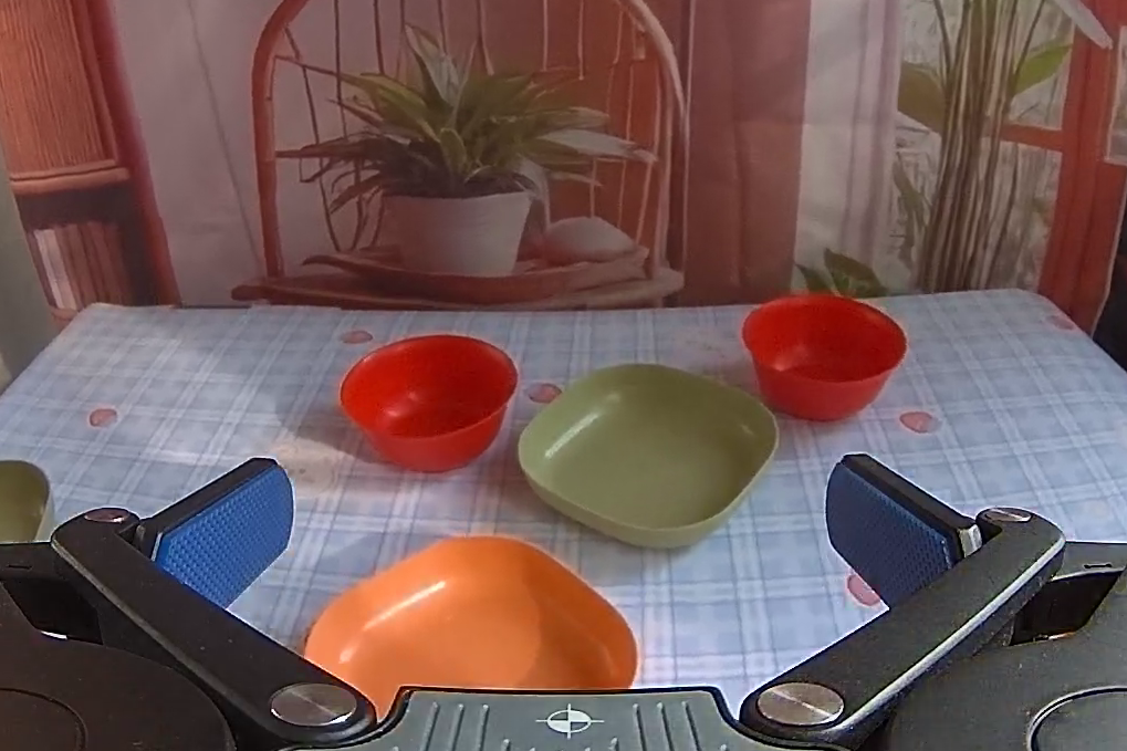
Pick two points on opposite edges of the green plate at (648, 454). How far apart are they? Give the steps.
Real span: about 14.3 cm
Opposite edges: (550, 403), (745, 497)
Span in pixels = sqrt((745 - 550)^2 + (497 - 403)^2) = 216 px
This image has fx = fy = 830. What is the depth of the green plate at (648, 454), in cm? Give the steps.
Depth = focal length * real span / span in pixels = 830 * 14.3 / 216 = 54.9 cm
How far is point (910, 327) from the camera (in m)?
0.655
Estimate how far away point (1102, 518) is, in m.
0.435
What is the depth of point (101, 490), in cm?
51.4
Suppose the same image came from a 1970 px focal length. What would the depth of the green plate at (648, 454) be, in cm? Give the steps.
Depth = focal length * real span / span in pixels = 1970 * 14.3 / 216 = 130.4 cm
